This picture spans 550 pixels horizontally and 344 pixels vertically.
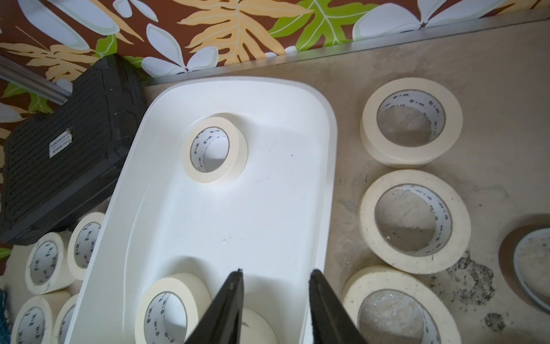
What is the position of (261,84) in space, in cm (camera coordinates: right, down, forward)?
(-1.7, -11.7, 28.2)

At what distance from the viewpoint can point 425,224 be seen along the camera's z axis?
0.257 meters

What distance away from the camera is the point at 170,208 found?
1.236ft

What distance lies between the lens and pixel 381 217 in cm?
27.4

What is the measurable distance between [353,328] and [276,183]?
0.268 metres

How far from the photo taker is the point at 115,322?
31.5cm

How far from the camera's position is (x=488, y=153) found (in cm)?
25.7

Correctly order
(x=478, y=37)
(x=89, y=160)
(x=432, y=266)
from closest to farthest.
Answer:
(x=432, y=266), (x=478, y=37), (x=89, y=160)

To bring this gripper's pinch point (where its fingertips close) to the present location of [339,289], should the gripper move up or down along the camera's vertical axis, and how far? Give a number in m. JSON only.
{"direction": "down", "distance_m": 0.102}

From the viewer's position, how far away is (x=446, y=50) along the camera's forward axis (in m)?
0.306

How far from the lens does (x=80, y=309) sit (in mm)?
275

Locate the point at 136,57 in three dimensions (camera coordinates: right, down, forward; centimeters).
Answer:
(-32.8, -25.5, 46.2)

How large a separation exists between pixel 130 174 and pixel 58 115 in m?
0.306

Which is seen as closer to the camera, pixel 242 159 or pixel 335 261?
pixel 335 261

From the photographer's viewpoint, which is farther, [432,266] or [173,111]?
[173,111]

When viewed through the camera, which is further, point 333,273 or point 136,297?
point 136,297

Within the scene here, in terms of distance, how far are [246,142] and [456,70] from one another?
0.349 m

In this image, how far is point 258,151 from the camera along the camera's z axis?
352 mm

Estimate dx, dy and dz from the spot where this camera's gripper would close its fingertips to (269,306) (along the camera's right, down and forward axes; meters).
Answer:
(-0.007, 0.137, 0.191)

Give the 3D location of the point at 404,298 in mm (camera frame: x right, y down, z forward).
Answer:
(167, 151, 246)

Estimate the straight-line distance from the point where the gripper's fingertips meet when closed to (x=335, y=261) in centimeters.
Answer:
21.5

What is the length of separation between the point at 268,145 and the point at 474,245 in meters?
0.308

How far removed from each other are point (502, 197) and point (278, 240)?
29.5 centimetres

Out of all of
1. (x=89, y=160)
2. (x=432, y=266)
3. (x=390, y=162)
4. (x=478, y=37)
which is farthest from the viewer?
(x=89, y=160)

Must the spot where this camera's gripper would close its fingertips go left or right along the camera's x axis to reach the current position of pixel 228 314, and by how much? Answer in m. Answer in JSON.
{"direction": "left", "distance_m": 0.017}

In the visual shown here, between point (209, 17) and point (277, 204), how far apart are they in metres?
0.343

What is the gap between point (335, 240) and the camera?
28.5 cm
